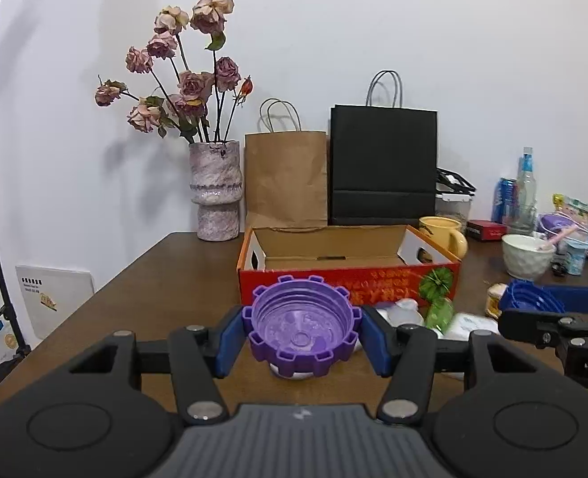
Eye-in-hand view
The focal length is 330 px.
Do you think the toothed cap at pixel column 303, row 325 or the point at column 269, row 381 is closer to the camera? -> toothed cap at pixel column 303, row 325
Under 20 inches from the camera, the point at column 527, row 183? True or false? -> False.
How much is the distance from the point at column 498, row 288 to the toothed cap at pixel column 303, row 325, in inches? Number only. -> 16.3
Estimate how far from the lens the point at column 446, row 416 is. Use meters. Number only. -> 0.054
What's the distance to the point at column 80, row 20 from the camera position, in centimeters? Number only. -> 73.6
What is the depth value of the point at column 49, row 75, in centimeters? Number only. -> 78.8
